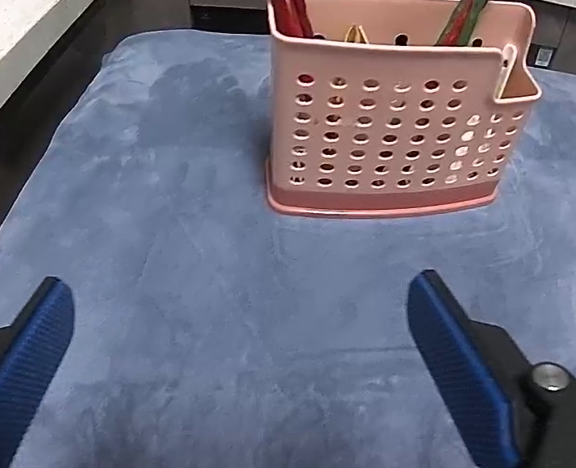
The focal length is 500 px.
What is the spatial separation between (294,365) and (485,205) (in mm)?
201

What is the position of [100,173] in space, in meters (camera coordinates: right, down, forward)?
(-0.151, -0.046, 0.379)

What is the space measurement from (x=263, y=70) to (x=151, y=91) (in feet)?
0.37

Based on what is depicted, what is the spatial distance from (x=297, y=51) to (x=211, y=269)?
6.16 inches

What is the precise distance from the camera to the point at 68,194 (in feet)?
1.19

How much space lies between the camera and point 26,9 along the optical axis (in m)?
0.43

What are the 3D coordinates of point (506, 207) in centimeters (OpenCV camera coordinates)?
(17.8, -1.5, 37.8)

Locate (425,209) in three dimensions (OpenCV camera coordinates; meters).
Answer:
(0.105, -0.016, 0.369)

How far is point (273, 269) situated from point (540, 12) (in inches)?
23.83

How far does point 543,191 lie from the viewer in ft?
1.28

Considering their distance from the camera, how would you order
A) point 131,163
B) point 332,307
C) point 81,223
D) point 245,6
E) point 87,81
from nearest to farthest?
point 332,307 → point 81,223 → point 131,163 → point 87,81 → point 245,6

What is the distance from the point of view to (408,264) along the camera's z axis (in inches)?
13.54

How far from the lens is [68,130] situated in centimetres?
40.7

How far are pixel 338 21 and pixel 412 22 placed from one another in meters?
0.05

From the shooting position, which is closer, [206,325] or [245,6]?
[206,325]

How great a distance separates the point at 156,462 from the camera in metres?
0.25

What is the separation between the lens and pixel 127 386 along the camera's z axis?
0.918 feet

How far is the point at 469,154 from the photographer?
0.33m

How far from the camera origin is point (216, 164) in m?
0.39

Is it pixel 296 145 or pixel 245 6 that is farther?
pixel 245 6

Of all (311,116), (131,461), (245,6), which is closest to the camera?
(131,461)

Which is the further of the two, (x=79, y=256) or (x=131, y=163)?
(x=131, y=163)

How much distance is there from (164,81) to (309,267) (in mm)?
244
